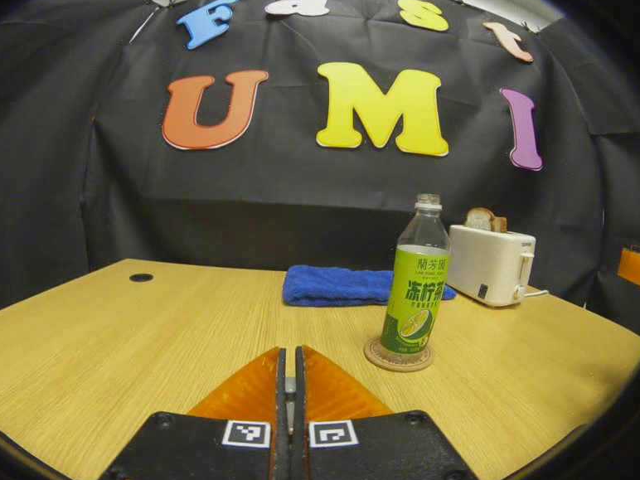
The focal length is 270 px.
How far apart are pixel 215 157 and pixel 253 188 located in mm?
140

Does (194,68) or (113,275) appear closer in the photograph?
(113,275)

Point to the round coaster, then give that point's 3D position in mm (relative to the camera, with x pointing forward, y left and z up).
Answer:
[393, 366], at (257, -86, -157)

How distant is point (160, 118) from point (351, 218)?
615mm

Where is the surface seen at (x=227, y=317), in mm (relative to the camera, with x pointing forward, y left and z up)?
(355, 133, -129)

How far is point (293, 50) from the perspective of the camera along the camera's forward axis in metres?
0.577

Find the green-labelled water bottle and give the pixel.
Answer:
[417, 296]

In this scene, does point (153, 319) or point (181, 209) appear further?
point (181, 209)

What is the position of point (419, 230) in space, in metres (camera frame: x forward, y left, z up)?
(0.250, -0.099, 0.010)

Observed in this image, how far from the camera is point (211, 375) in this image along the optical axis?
21.5cm

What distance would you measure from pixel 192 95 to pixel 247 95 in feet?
0.554

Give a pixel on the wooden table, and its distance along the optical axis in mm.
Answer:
(106, 337), 223 mm

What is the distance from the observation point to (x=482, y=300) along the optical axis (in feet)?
1.443

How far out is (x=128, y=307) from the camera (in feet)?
1.047

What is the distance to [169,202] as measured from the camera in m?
0.586

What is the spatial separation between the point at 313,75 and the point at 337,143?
0.785 ft

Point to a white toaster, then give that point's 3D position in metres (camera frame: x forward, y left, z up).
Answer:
(492,263), at (0.423, -0.327, -0.048)

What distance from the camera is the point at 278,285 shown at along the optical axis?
20.26 inches

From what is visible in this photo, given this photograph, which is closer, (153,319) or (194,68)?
(153,319)

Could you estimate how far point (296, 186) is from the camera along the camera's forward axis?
591 mm

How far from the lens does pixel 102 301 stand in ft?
1.026

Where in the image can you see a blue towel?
[346, 283]
